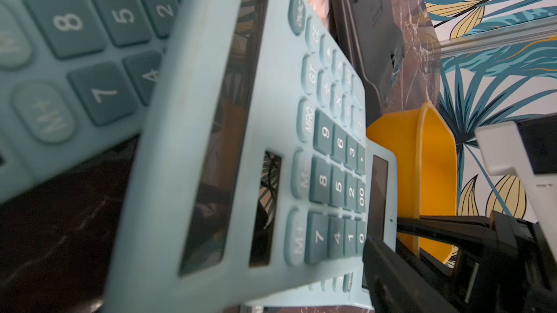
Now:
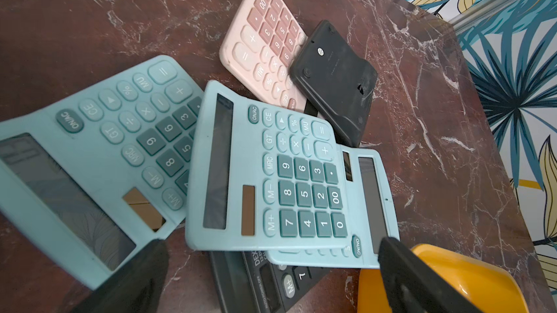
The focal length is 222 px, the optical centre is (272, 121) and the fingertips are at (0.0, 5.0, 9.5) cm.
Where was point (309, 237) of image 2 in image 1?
[334, 258]
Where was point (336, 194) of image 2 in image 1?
[362, 192]
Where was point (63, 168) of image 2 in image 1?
out of view
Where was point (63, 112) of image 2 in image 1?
out of view
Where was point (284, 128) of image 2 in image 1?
[328, 66]
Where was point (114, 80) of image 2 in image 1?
out of view
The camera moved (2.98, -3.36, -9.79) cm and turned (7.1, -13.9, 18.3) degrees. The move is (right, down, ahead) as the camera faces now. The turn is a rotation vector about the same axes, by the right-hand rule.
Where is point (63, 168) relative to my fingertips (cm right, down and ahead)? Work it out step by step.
In image 1: out of view, so can't triangulate
Depth: about 14.3 cm
Right of the camera: about -13.6 cm
Down from the camera: about 2.8 cm
Offset = (right, down, depth) - fingertips = (-13.6, 2.8, 14.3) - (0.0, 5.0, 9.5) = (-13.6, -2.2, 4.8) cm
If I closed now, would that point be between the fingertips? no
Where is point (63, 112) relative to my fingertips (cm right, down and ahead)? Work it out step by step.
In image 1: out of view, so can't triangulate
Depth: about 15.4 cm
Right of the camera = (x - centre x) * depth / focal length = (63 - 272) * 15.4 / 222 = -14.5 cm
Down from the camera = (y - centre y) * depth / focal length = (112 - 121) * 15.4 / 222 = -0.6 cm
Offset = (right, down, depth) - fingertips = (-14.5, -0.6, 15.4) - (0.0, 5.0, 9.5) = (-14.5, -5.6, 5.9) cm
If I closed now, would that point be between the fingertips? no
